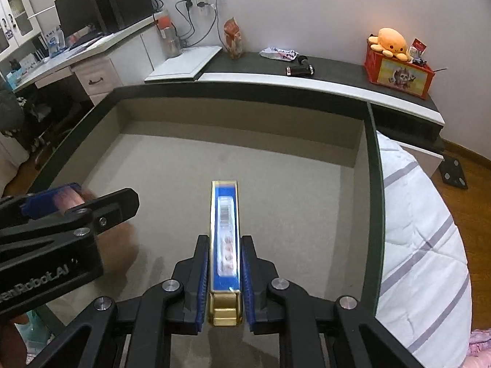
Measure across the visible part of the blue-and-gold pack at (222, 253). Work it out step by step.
Physical size ≈ 1.4 cm
Endpoints: (209, 253), (240, 253)
Apparent size = 240 − 209 = 31 px
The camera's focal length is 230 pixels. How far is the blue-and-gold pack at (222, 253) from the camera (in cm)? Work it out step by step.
Depth = focal length × physical size / apparent size = 230 × 1.4 / 31 = 10.4 cm
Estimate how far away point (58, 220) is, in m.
0.081
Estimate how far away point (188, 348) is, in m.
0.118
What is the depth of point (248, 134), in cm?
21.8
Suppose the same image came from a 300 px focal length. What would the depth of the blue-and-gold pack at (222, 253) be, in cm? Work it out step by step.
Depth = focal length × physical size / apparent size = 300 × 1.4 / 31 = 13.5 cm
